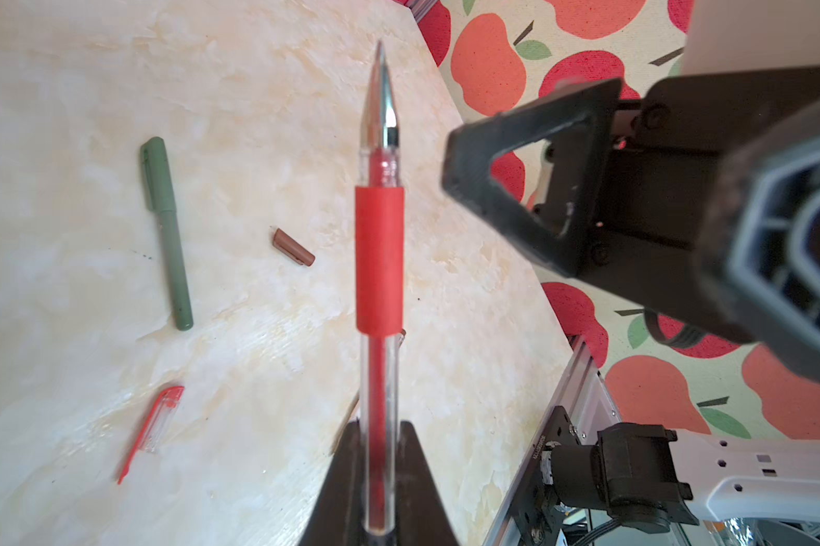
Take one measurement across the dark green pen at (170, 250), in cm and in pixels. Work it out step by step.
True size: about 13.6 cm
Endpoints: (150, 139), (185, 330)
Apparent size = sqrt((185 - 150)^2 + (330 - 139)^2) = 194 px
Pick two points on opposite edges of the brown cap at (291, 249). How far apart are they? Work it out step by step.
True size: about 4.1 cm
Endpoints: (273, 235), (311, 264)
Apparent size = sqrt((311 - 273)^2 + (264 - 235)^2) = 48 px
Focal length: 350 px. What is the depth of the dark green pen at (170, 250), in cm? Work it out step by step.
Depth = focal length * true size / apparent size = 350 * 13.6 / 194 = 24.5 cm
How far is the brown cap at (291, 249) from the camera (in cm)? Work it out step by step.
Depth = focal length * true size / apparent size = 350 * 4.1 / 48 = 29.9 cm
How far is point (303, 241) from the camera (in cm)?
33.4
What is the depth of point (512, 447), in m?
0.431
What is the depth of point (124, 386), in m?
0.210
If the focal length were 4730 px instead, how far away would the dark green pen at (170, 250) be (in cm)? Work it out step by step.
Depth = focal length * true size / apparent size = 4730 * 13.6 / 194 = 331.6 cm
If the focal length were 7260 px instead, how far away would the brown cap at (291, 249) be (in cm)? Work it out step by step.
Depth = focal length * true size / apparent size = 7260 * 4.1 / 48 = 620.1 cm
